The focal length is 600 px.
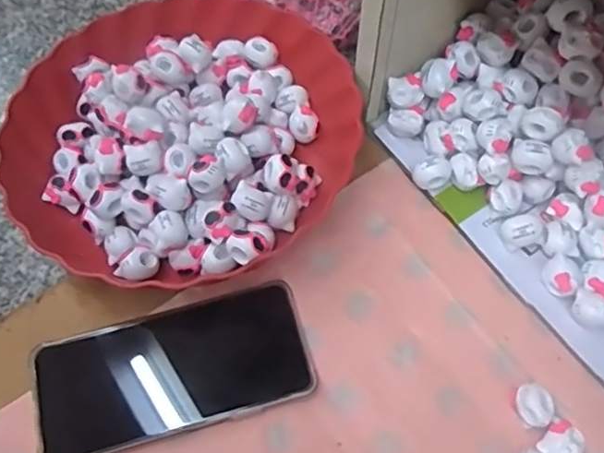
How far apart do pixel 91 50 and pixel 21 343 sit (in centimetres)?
21.9

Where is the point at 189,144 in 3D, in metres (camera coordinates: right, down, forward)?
(-0.075, -0.055, 0.410)

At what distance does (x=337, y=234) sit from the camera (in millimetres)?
414

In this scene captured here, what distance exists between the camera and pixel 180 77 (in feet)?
1.483

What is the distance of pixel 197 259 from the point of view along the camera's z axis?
15.32 inches

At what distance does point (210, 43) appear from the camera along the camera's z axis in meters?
0.482

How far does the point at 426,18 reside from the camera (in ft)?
1.293

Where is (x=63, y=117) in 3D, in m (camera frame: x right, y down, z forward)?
(-0.172, -0.078, 0.441)

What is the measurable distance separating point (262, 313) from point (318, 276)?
0.047 meters

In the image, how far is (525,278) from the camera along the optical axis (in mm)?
385

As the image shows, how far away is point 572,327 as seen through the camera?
369 millimetres

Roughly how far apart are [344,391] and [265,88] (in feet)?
0.728

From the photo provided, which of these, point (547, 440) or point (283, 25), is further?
point (283, 25)

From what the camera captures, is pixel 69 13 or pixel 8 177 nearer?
pixel 8 177

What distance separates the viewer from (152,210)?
0.389 meters

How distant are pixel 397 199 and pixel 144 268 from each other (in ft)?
0.588

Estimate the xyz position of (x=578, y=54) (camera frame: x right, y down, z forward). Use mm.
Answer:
(168, -104, 367)

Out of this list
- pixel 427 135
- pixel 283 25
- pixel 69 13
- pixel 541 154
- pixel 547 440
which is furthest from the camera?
pixel 69 13

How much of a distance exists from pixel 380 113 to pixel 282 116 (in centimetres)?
7.2

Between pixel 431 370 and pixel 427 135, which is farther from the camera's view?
pixel 427 135

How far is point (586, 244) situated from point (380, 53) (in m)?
0.180

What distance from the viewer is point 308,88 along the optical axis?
460 millimetres

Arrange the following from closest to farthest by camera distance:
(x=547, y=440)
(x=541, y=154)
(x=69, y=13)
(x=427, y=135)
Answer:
(x=547, y=440) → (x=541, y=154) → (x=427, y=135) → (x=69, y=13)
